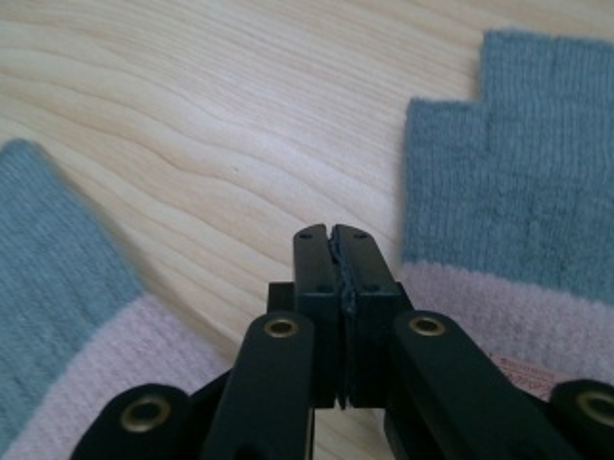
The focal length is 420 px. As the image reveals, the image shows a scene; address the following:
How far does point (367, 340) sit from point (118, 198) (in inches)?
5.24

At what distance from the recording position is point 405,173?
0.518 ft

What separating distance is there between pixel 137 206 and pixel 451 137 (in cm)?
12.6

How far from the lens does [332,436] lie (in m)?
0.133

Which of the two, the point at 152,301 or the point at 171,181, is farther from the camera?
the point at 171,181

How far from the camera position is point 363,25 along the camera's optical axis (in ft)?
0.606

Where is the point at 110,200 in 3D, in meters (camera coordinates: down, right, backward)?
(-0.012, -0.081, -0.169)

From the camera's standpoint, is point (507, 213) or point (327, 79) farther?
point (327, 79)

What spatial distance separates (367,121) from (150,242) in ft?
0.323

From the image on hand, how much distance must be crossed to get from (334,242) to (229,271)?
6.7 centimetres

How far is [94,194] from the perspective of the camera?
0.170 metres

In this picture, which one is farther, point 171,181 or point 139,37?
point 139,37

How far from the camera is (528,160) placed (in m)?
0.151

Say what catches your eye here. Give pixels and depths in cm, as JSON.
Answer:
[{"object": "bare table", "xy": [177, 115], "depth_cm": 17.9}]

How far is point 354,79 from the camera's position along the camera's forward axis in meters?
0.176

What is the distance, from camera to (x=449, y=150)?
0.157m

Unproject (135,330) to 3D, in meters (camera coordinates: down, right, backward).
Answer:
(0.034, -0.057, -0.137)

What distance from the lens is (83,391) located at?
12.6 cm
